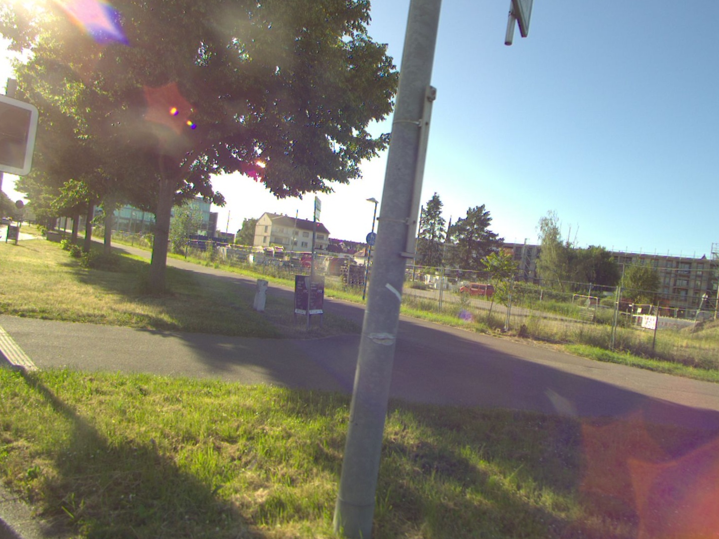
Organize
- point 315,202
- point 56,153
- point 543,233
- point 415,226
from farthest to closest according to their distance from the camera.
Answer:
point 543,233, point 56,153, point 315,202, point 415,226

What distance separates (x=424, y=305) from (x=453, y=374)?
38.6 ft

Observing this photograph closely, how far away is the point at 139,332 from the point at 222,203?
781cm

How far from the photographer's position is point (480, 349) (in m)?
11.6

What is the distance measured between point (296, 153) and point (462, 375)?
6.71 meters

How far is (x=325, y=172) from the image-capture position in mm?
12609

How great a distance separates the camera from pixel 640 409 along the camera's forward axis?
739 centimetres

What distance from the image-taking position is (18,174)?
7069mm

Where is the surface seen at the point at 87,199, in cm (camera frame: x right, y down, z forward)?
(-758, -187, 1409)

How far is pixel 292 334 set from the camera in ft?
35.0

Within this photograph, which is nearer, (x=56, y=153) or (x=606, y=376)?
(x=606, y=376)

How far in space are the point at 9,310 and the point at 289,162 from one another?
20.6ft

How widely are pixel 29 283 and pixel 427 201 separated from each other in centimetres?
1371

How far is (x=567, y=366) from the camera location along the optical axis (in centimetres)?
1064

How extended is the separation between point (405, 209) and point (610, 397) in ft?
23.8

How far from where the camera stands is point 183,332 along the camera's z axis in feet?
30.6

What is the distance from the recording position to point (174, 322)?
392 inches

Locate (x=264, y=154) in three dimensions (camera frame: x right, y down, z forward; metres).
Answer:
(-2.65, -3.10, 13.94)

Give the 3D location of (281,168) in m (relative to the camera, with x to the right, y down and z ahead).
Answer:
(-1.82, -2.28, 11.68)

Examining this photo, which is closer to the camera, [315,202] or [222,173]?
[315,202]

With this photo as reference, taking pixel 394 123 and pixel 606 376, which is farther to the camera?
pixel 606 376

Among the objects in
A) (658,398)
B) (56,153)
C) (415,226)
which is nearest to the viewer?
(415,226)

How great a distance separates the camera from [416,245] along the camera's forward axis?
2.62m
